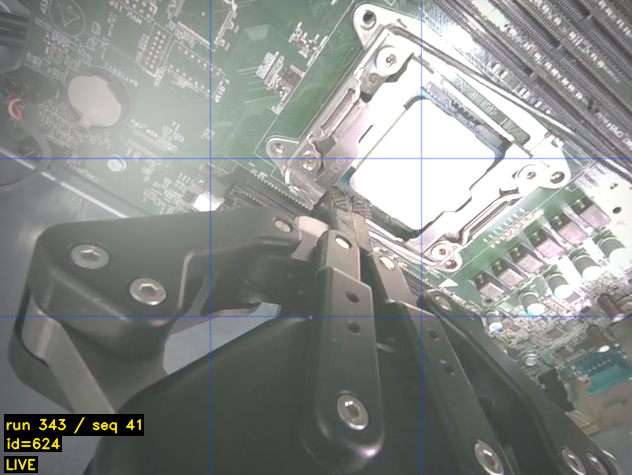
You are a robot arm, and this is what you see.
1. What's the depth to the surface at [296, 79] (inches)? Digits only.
5.6
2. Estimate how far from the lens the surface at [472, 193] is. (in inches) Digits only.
6.1
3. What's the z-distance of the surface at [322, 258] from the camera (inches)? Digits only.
4.3
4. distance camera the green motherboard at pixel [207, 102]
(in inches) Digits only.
5.9
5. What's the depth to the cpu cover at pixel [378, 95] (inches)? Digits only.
5.4
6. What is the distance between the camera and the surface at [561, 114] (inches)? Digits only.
5.5
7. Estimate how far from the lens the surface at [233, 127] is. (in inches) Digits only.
6.1
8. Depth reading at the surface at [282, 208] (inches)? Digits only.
6.6
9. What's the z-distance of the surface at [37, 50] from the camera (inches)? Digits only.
5.6
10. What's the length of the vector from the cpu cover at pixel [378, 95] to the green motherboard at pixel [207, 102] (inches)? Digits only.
2.5
